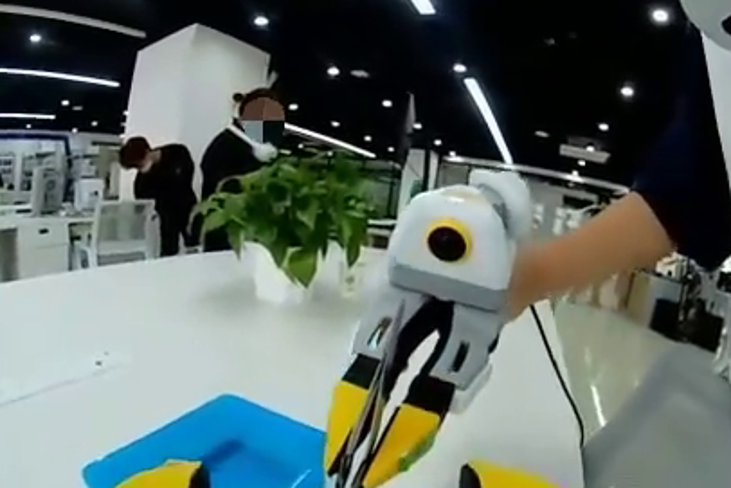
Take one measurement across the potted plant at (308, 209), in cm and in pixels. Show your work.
True span ≈ 31.3 cm
Edge pixels: (243, 254), (362, 174)
Span in pixels = sqrt((362 - 243)^2 + (254 - 174)^2) = 143 px
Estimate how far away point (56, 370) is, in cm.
40.5
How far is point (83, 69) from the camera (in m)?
3.441
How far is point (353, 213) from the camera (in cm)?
74.8
